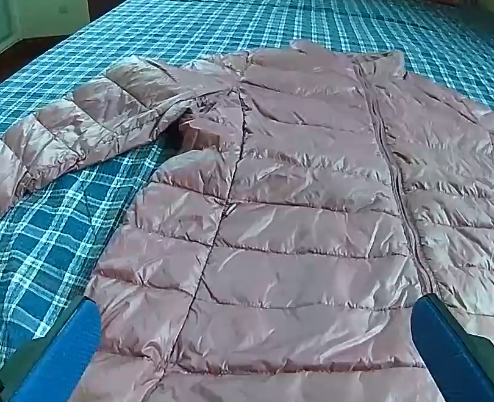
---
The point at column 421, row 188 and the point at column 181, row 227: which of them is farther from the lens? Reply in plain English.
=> That would be the point at column 421, row 188.
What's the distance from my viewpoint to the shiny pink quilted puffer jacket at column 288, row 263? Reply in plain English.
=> About 31.6 centimeters.
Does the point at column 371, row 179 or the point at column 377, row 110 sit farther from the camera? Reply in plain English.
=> The more distant is the point at column 377, row 110.
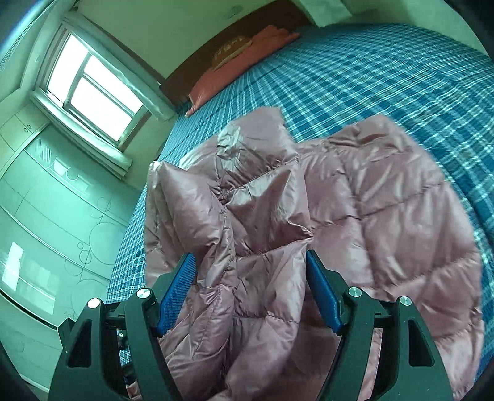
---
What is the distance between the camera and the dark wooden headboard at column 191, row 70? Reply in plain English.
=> Looks like 133.5 centimeters.
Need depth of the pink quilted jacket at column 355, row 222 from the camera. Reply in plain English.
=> 15.0 centimeters, roughly.
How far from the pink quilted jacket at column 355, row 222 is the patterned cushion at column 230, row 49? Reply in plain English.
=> Just about 141.7 centimeters.
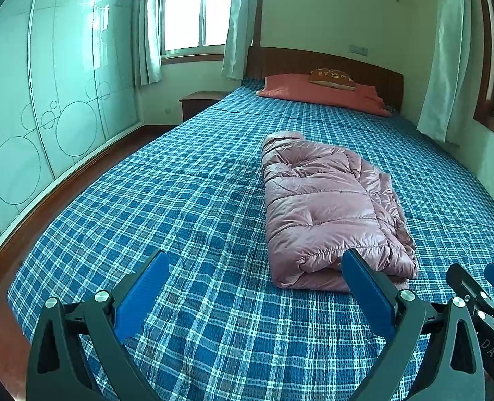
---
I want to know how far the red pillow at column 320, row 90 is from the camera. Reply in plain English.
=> It's about 131.3 centimeters away.
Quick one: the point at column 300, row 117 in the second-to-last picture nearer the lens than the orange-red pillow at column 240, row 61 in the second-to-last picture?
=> Yes
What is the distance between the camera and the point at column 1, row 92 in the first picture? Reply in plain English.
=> Somewhere near 53.5 centimeters.
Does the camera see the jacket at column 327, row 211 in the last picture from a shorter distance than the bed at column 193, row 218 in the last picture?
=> Yes
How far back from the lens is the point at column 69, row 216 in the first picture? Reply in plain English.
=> That's 34.9 centimeters.
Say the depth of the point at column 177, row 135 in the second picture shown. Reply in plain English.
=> About 108.5 centimeters from the camera.
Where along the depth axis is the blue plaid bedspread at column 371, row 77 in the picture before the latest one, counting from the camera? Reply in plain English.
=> I'd estimate 25.5 centimeters.
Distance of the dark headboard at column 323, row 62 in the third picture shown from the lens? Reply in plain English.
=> I'd say 150.3 centimeters.
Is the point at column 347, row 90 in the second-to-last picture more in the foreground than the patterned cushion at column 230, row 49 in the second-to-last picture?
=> Yes
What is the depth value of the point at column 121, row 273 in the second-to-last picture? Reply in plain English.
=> 51.1 centimeters or so.
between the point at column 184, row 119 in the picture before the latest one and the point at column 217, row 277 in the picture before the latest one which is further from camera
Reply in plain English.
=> That's the point at column 184, row 119 in the picture before the latest one.
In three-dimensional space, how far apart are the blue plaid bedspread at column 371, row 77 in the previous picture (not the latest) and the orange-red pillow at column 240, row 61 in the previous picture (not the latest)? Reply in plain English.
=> Straight line: 105.0 centimeters.
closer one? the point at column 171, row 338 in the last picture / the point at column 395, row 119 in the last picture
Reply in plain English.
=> The point at column 171, row 338 in the last picture is in front.
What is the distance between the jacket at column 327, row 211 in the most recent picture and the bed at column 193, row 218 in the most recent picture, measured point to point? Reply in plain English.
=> Just about 23.8 centimeters.
